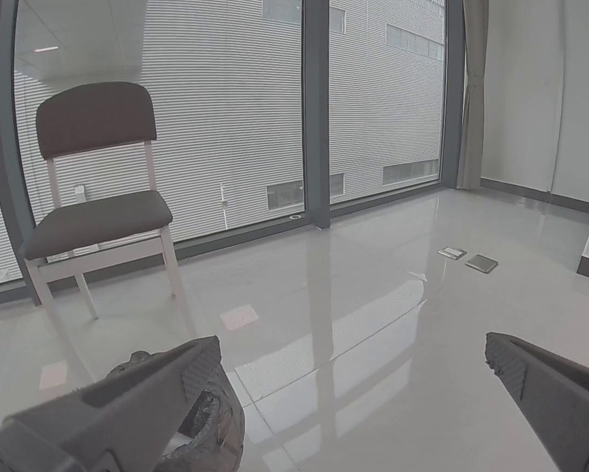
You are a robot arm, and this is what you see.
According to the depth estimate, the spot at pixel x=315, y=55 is 1.30 metres from the camera.
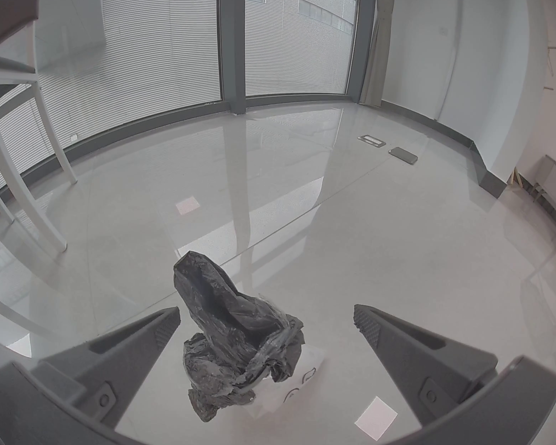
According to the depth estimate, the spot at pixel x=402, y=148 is 0.79 metres from the camera.
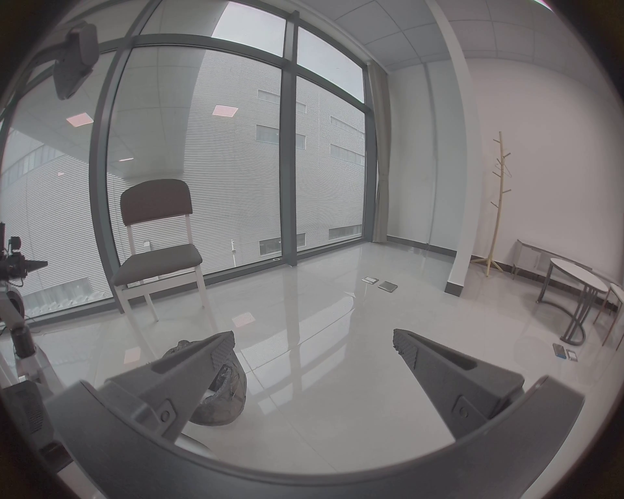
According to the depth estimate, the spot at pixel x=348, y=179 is 2.16 metres from the camera.
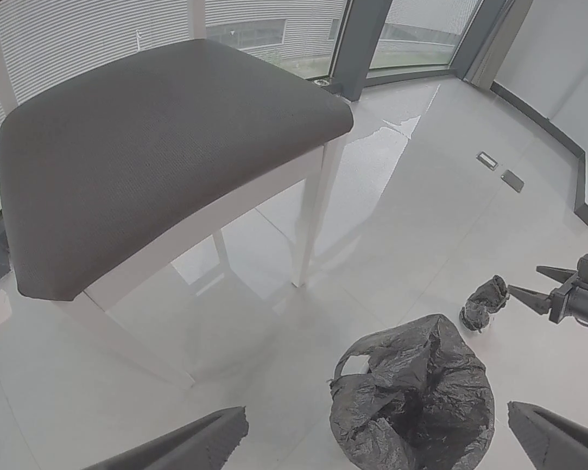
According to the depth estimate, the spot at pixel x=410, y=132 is 1.22 metres from the camera.
